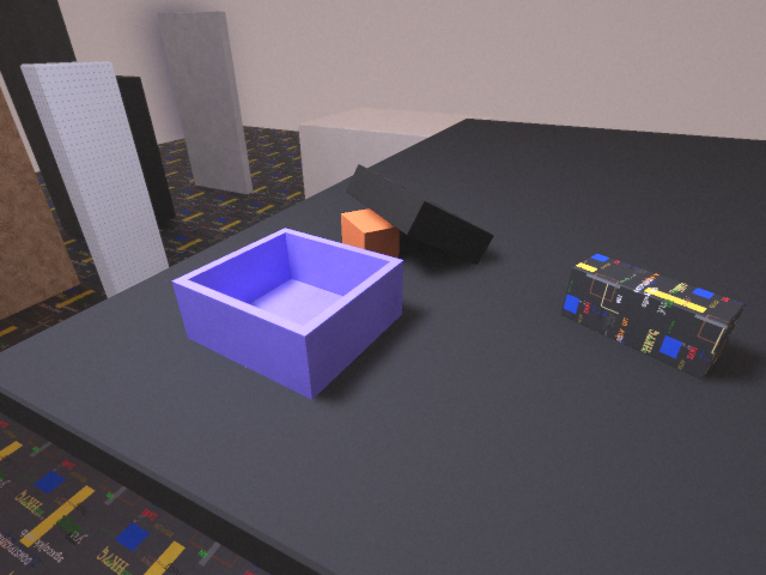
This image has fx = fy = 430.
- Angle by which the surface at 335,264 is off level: 90°
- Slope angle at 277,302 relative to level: 0°
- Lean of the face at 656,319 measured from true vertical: 0°
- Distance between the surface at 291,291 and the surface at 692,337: 271 mm
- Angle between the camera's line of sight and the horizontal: 30°
